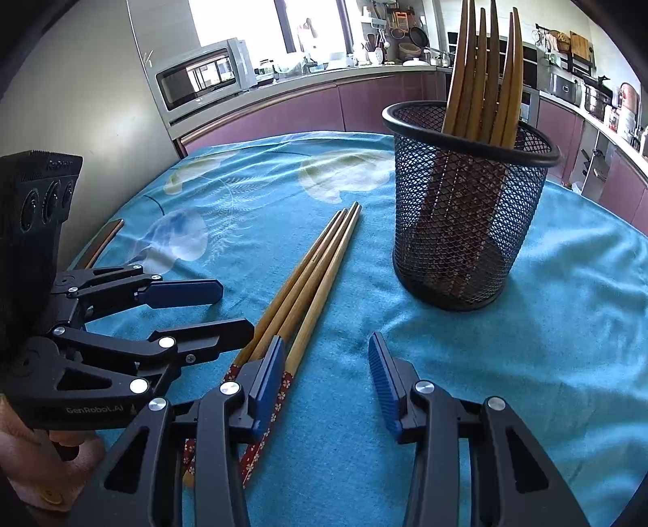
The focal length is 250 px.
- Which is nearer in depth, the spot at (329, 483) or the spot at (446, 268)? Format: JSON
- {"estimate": "spot at (329, 483)"}
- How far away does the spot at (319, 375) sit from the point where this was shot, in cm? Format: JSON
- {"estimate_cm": 12.3}
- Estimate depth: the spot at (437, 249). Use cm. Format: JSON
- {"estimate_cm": 11.1}
